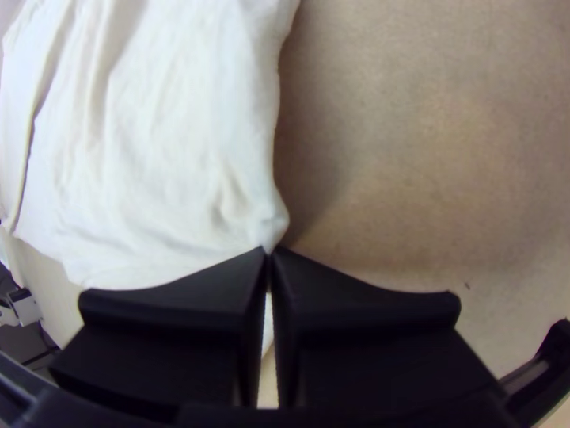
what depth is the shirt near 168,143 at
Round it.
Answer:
0.12 m
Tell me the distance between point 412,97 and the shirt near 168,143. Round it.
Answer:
0.11 m
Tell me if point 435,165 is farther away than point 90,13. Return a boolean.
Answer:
false
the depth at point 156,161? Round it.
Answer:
0.13 m
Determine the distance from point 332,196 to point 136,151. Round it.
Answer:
0.11 m
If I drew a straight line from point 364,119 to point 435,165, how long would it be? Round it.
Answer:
0.03 m
